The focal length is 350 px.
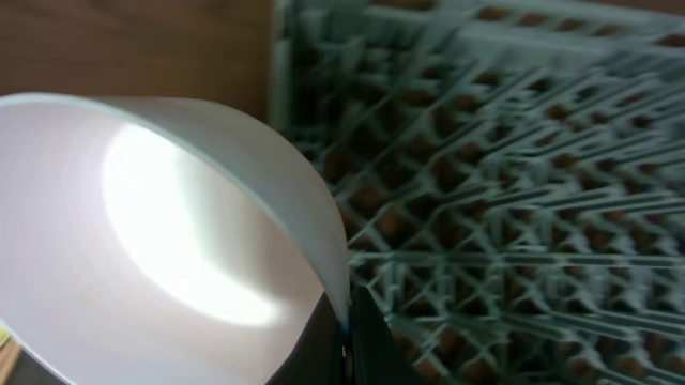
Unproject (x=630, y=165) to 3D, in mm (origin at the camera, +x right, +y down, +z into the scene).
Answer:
(313, -28, 369)

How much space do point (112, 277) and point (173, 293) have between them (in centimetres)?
2.4

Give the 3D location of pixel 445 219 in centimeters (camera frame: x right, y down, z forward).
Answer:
(10.1, 2.7, 32.9)

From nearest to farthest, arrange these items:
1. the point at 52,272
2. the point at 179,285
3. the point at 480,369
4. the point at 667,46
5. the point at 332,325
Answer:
the point at 332,325 → the point at 52,272 → the point at 179,285 → the point at 480,369 → the point at 667,46

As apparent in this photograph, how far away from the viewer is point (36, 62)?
302 millimetres

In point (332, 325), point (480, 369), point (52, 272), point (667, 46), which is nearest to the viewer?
point (332, 325)

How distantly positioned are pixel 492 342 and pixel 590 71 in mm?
305

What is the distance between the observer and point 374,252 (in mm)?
312

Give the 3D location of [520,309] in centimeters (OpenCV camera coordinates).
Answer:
(17.2, 11.2, 32.7)

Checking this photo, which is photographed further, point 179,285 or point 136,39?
point 136,39

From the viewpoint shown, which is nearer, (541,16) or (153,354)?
(153,354)

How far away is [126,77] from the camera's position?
0.313 metres

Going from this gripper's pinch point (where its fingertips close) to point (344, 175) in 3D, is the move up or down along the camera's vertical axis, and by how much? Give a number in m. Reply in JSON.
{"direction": "up", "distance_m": 0.049}

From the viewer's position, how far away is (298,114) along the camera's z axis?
12.66 inches

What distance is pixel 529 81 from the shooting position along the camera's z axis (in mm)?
363

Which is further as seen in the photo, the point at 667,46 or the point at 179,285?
the point at 667,46

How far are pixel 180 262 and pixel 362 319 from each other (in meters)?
0.099

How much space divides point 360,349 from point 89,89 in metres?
0.352

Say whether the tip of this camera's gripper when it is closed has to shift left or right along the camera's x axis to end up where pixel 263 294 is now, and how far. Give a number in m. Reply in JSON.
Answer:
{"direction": "left", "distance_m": 0.030}

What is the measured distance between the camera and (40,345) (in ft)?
0.374

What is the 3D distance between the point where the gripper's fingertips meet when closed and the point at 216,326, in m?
0.076

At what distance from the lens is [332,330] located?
70 millimetres

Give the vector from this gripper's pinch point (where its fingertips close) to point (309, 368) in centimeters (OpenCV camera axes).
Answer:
(-0.5, -0.6, -3.9)

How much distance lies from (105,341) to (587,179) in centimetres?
42.2

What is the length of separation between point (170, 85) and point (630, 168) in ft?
1.563

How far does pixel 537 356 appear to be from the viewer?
32.1 cm

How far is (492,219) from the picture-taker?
33.7 cm
